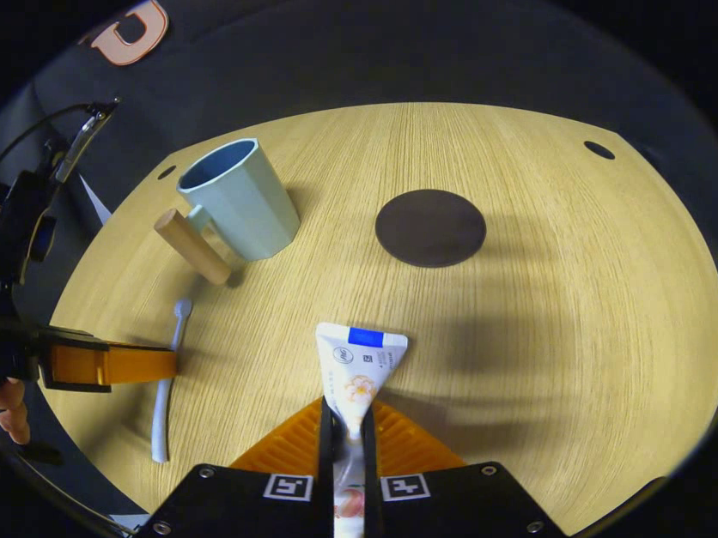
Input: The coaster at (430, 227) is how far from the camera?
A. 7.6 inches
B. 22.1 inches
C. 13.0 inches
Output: A
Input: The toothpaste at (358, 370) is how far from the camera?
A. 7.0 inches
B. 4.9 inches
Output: B
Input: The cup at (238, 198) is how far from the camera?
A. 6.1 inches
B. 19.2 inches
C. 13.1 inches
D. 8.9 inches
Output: A
